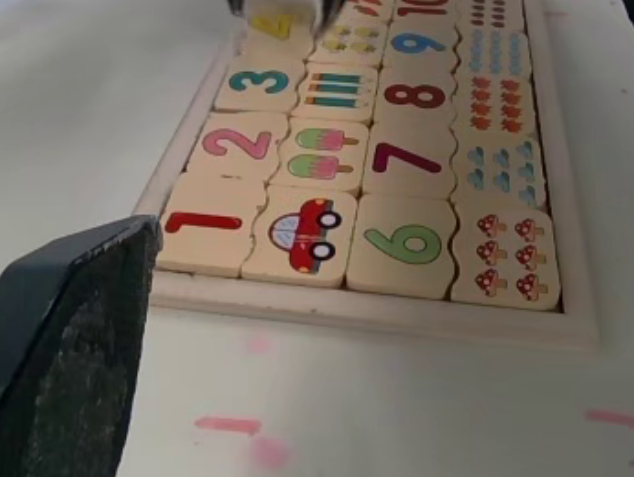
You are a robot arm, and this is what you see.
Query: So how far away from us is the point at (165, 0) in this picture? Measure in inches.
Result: 12.3 in
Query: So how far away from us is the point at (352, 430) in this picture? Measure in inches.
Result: 6.5 in
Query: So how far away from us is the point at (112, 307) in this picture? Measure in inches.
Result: 3.3 in
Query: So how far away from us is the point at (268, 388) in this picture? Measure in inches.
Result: 6.8 in
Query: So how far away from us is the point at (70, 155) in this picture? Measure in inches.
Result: 9.2 in
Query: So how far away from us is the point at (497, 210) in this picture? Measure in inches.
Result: 8.2 in
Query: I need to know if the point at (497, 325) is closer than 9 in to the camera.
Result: Yes
